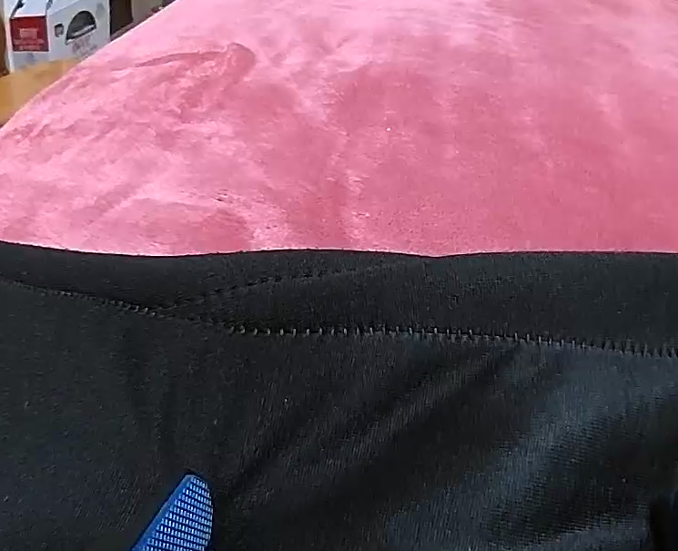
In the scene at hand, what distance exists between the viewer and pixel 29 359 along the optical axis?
0.444 ft

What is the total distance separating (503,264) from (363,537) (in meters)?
0.07

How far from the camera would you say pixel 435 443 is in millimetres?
112

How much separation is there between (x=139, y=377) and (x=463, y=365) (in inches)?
3.09

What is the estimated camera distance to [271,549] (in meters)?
0.10

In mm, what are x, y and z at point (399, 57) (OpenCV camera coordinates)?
(30, -120, 294)

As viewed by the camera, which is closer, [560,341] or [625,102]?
[560,341]

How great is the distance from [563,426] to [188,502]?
79mm

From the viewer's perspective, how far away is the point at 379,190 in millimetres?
197

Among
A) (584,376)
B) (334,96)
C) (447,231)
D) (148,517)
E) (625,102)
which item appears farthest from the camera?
(625,102)

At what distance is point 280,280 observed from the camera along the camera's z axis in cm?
14.4

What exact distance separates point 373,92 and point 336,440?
0.610 feet

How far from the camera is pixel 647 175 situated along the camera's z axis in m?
0.23

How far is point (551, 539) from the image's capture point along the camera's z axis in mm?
96

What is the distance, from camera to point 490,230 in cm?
18.5

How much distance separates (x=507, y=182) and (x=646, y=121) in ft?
0.44

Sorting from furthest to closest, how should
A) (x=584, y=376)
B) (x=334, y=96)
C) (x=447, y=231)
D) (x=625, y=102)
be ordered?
1. (x=625, y=102)
2. (x=334, y=96)
3. (x=447, y=231)
4. (x=584, y=376)

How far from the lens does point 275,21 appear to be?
33.6cm

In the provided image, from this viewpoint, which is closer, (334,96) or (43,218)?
(43,218)

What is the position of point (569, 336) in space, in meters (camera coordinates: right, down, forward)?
(0.054, 0.014, 0.125)

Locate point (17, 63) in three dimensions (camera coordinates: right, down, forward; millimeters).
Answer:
(-772, -498, 1097)

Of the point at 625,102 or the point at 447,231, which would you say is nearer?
the point at 447,231

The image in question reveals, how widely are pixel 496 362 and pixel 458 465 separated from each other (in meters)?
0.03
